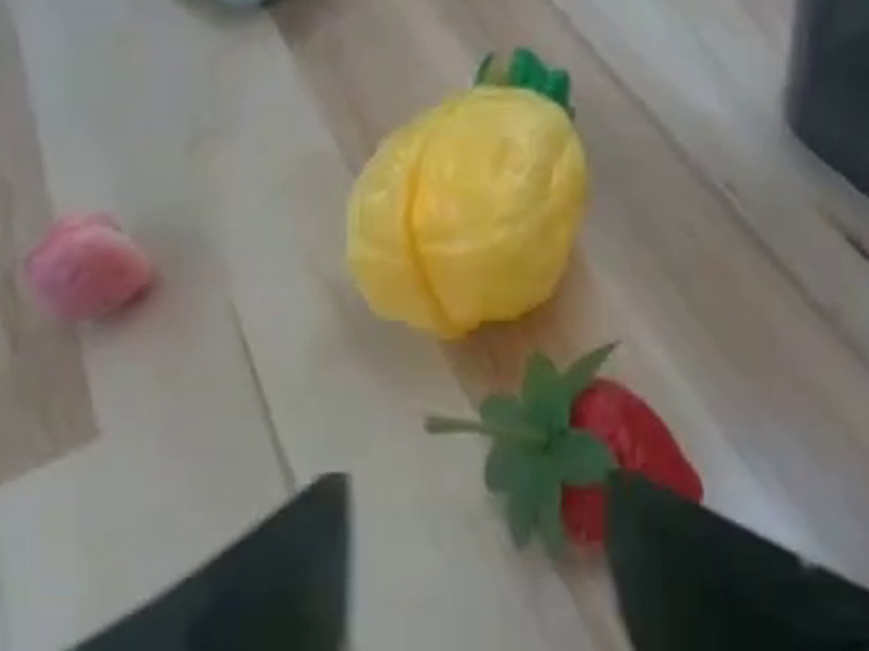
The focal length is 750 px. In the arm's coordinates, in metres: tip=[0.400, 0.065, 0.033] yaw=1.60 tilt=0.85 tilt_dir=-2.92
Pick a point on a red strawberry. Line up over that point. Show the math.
Red strawberry: at (576, 427)
Spot straight below the gripper: (512, 572)
Gap right in the image: about 0.015 m
Gap up in the image: about 0.023 m
Image right, in the arm's axes = (cos(yaw), sin(yaw)) = (cos(1.60), sin(1.60)) = (-0.029, 1.000)
Image up, in the arm's axes = (-sin(yaw), cos(yaw)) = (-1.000, -0.029)
Move = gap right * image right + gap up * image up = 0.015 * (-0.029, 1.000) + 0.023 * (-1.000, -0.029) = (-0.023, 0.014) m
Goal = tip + move = (0.400, 0.065) + (-0.023, 0.014) = (0.377, 0.079) m
Distance to move = sqrt((-0.023)^2 + 0.014^2) = 0.027 m
Lined up to begin with (within 0.02 m)? 0.027 >= 0.02, so no
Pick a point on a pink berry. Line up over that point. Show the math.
Pink berry: at (88, 267)
Spot straight below the gripper: (512, 572)
Gap right in the image: about -0.101 m
Gap up in the image: about 0.077 m
Image right, in the arm's axes = (cos(yaw), sin(yaw)) = (cos(1.60), sin(1.60)) = (-0.029, 1.000)
Image up, in the arm's axes = (-sin(yaw), cos(yaw)) = (-1.000, -0.029)
Move = gap right * image right + gap up * image up = -0.101 * (-0.029, 1.000) + 0.077 * (-1.000, -0.029) = (-0.074, -0.103) m
Goal = tip + move = (0.400, 0.065) + (-0.074, -0.103) = (0.326, -0.038) m
Distance to move = sqrt((-0.074)^2 + (-0.103)^2) = 0.127 m
Lined up to begin with (within 0.02 m)? 0.127 >= 0.02, so no
